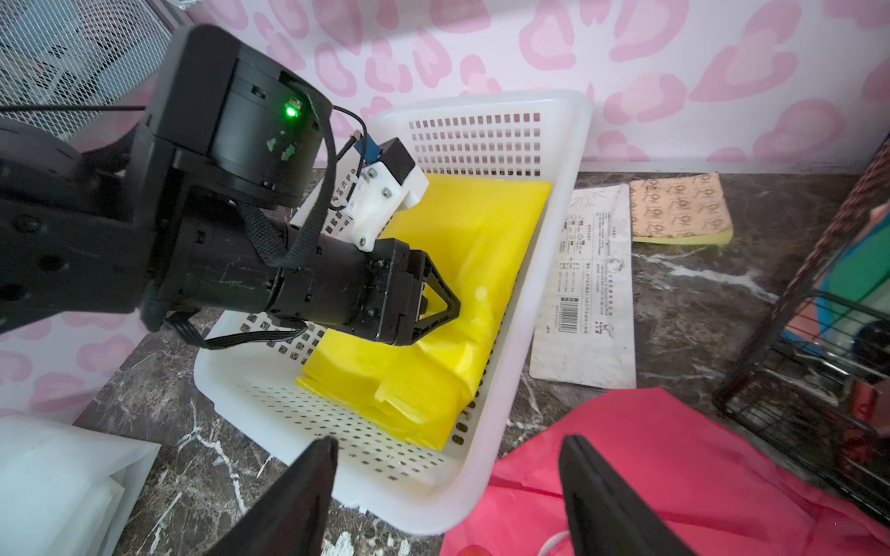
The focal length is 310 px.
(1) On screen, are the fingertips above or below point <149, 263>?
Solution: below
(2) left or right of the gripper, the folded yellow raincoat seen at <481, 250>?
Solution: right
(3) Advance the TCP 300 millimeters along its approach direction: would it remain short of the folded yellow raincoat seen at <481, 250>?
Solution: nope
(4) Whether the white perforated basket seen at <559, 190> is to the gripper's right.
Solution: yep
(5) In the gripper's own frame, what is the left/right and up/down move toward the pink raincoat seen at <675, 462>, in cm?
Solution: 15 centimeters right / 10 centimeters down
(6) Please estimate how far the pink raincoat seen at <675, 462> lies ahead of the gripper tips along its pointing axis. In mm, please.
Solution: 66 millimeters
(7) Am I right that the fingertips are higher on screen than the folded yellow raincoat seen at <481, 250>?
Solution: nope
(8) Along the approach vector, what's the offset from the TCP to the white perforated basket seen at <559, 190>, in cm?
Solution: 17 centimeters
